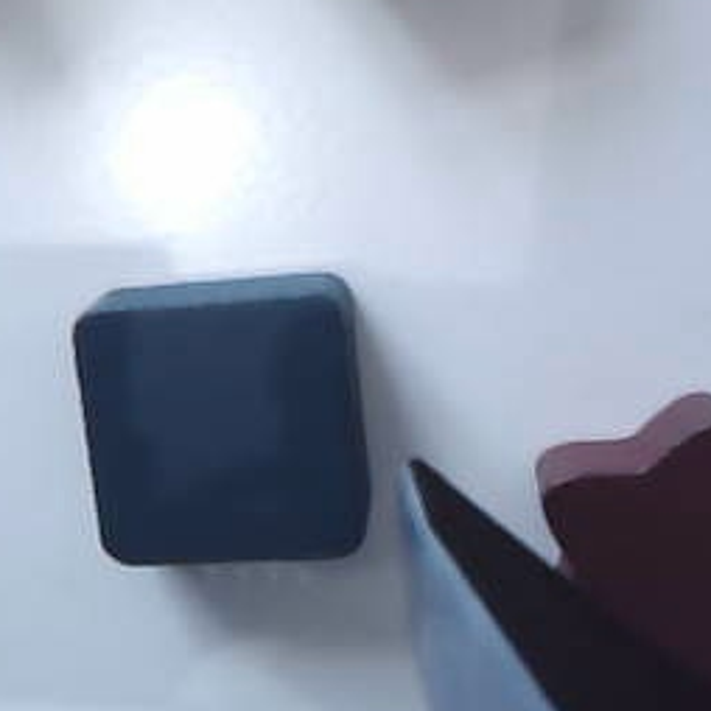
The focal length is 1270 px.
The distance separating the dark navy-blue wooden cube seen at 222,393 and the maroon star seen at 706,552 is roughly 2.3 in.
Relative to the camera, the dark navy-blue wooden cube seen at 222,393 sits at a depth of 6.1 in.
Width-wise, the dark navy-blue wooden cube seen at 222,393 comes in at 1.3 in.
